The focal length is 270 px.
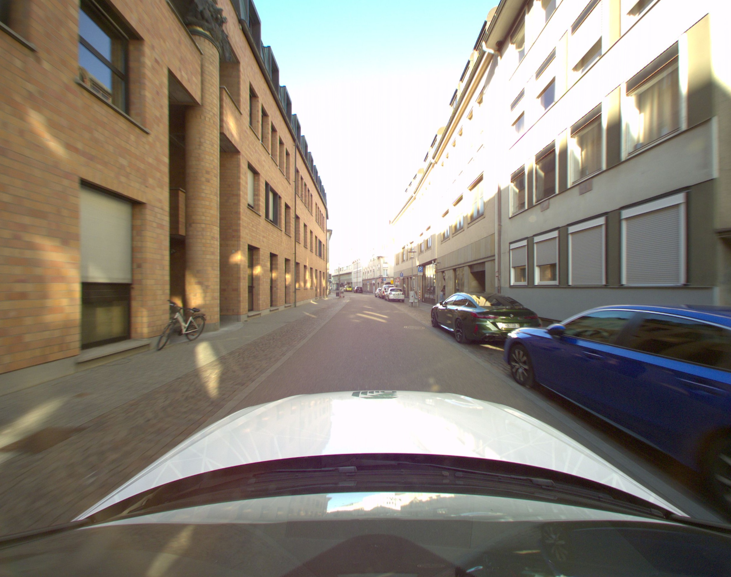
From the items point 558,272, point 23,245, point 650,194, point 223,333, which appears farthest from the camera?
point 223,333

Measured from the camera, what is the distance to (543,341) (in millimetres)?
3835

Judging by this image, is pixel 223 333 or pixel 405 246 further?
pixel 405 246

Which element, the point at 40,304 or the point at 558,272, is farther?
the point at 558,272

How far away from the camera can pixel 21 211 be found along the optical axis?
3999 mm

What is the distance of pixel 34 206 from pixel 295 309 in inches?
570

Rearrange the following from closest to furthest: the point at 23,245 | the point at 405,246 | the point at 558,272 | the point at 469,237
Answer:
the point at 23,245 → the point at 558,272 → the point at 469,237 → the point at 405,246

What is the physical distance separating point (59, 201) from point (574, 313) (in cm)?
801

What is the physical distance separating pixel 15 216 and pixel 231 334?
5.48 meters

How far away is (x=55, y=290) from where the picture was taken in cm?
447

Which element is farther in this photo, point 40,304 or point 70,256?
point 70,256

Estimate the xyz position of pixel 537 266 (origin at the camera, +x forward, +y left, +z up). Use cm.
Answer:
(919, -559, 67)

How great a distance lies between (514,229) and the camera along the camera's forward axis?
10.5 meters

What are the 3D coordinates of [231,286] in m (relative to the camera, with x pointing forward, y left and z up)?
(11.66, 5.92, 0.02)

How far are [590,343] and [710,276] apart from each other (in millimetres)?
3498

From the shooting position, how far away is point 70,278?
185 inches

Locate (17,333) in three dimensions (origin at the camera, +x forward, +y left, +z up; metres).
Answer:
(3.96, 5.12, -0.67)

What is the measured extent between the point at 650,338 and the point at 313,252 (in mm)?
27733

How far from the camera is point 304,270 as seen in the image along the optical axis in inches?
1013

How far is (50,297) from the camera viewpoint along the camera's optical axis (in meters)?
4.38

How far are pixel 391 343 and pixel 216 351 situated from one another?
437 centimetres

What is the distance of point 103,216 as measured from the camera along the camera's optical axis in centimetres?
565

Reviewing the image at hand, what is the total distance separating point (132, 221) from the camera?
634cm
